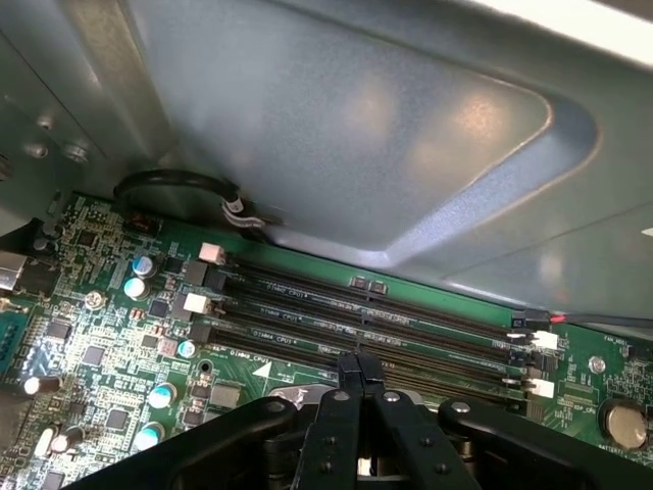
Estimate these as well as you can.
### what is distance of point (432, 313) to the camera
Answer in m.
~0.181 m

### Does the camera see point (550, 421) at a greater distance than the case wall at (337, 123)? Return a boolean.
True

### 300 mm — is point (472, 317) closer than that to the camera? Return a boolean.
True

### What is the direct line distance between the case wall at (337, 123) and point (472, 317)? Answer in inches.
~5.2 in

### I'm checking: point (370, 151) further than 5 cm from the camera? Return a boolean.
True

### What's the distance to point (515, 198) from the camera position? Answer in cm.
~9.3 cm

